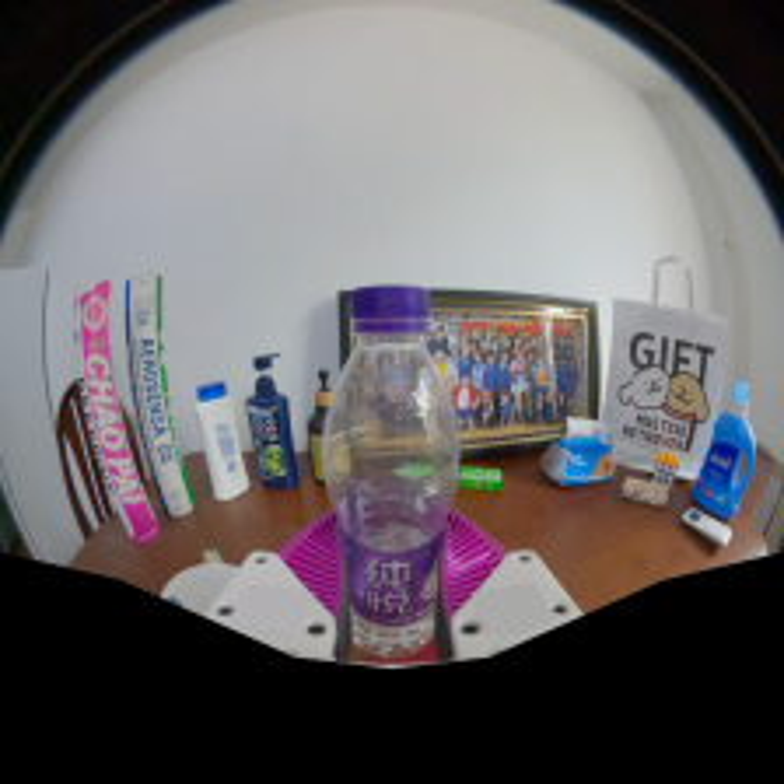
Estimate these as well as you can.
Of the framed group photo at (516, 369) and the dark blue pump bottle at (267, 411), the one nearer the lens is the dark blue pump bottle.
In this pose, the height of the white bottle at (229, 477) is 7 inches.
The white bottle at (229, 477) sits 18 inches from the camera.
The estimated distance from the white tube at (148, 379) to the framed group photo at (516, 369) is 27 inches.
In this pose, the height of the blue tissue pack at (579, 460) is 3 inches.
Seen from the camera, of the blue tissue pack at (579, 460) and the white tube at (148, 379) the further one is the blue tissue pack.
